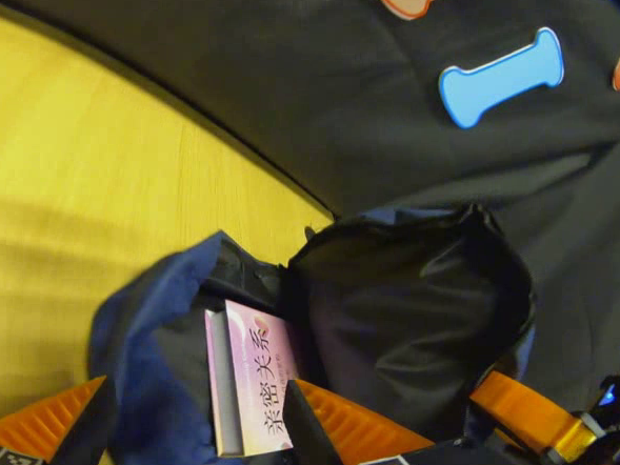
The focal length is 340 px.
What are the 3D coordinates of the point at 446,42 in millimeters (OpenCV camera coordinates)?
(205, -274, 354)

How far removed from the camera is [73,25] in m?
0.262

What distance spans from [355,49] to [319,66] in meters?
0.055

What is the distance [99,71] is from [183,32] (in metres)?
0.136

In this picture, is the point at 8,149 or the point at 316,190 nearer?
the point at 8,149

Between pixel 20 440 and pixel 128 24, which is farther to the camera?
pixel 128 24

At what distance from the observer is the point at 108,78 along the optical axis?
0.341 m

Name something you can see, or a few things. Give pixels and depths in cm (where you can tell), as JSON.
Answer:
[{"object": "wall", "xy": [272, 58], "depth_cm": 36.5}, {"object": "open bag", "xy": [166, 447]}]

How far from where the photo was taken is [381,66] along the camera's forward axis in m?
0.395

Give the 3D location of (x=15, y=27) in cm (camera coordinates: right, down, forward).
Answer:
(-33.3, -31.0, 22.1)

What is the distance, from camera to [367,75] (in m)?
0.408

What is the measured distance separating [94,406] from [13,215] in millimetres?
208

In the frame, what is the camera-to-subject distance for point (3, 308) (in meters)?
0.157

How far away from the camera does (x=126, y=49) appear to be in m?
0.315

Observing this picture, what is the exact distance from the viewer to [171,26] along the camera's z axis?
29.3 centimetres

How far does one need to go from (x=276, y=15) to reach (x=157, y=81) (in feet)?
0.657

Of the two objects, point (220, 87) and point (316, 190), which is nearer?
point (220, 87)

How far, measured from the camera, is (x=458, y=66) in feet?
1.290
